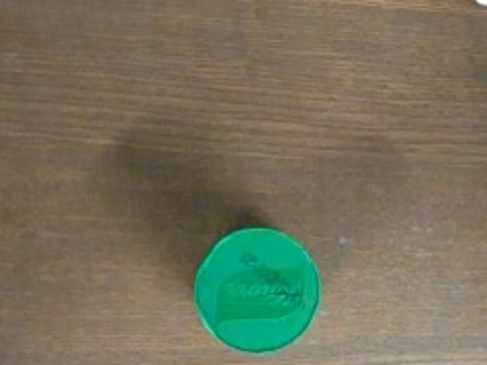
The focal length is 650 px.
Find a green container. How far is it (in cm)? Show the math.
Pixel: (257, 285)
Endpoints: (195, 290), (319, 290)
Apparent size = 319 − 195 = 124 px
Real size ≈ 6.4 cm
Distance from the camera = focal length × real size / apparent size = 650 × 6.4 / 124 = 33.5 cm
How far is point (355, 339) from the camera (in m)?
0.431
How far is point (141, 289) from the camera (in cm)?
41.2
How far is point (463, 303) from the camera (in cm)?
44.2
